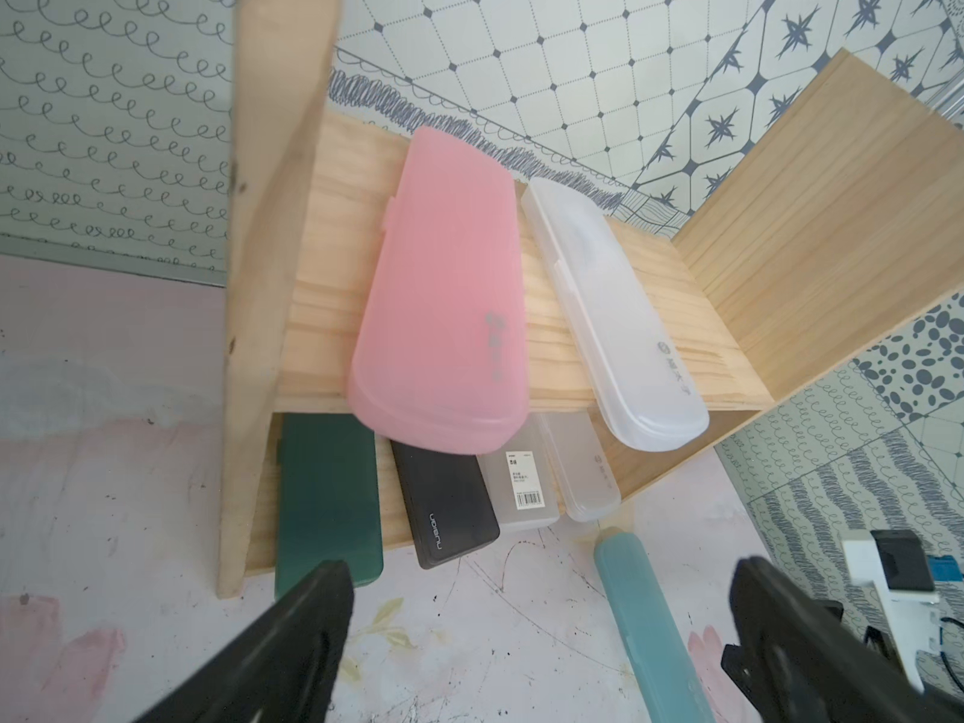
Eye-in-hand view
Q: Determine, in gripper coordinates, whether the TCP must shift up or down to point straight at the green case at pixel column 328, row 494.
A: Shift down.
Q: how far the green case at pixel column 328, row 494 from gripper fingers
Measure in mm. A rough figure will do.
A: It's 272 millimeters.
